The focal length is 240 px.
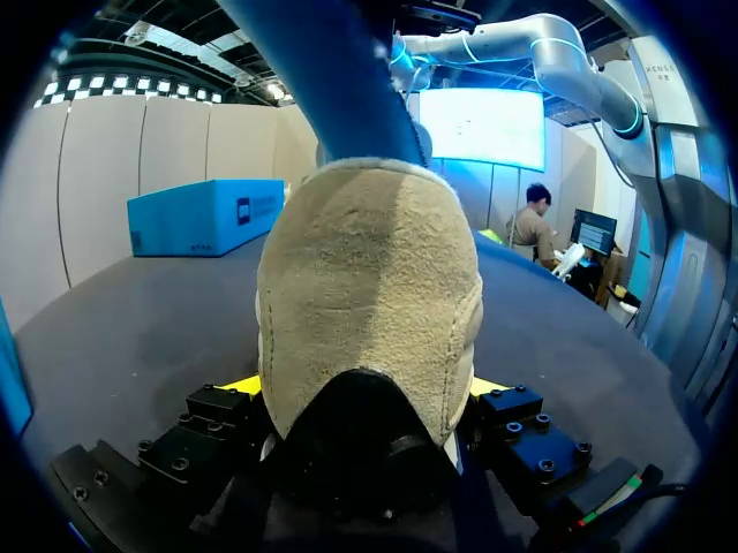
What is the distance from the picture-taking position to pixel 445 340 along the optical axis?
72 mm

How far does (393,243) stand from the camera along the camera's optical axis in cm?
7.1

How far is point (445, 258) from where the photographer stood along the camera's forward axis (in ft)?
0.24

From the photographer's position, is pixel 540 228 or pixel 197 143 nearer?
pixel 540 228

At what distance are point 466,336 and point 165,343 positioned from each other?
0.22m

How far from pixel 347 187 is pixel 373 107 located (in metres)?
0.04

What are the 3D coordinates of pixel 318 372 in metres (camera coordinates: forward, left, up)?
(0.070, 0.015, -0.028)

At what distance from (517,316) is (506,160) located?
68.38 inches

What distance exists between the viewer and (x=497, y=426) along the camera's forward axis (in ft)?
0.21

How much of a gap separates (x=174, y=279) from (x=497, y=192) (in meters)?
2.34

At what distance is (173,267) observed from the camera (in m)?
0.33

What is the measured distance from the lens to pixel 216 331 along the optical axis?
0.18 meters

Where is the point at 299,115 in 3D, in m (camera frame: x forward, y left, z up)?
(2.134, 0.734, 1.814)

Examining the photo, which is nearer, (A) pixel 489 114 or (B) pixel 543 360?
(B) pixel 543 360

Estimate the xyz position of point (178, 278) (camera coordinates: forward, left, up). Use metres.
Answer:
(0.284, 0.281, 0.006)

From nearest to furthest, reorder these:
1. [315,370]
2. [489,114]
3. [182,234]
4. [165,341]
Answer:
[315,370], [165,341], [182,234], [489,114]

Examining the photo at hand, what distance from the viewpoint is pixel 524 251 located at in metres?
1.57

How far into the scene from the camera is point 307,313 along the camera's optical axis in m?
0.07

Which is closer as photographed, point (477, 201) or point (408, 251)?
point (408, 251)

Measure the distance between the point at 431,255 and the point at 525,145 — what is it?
1.93m

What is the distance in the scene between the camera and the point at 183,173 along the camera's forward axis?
5.620 feet

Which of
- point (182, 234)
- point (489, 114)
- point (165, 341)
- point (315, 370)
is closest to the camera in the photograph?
point (315, 370)

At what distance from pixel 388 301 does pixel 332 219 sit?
0.098 feet
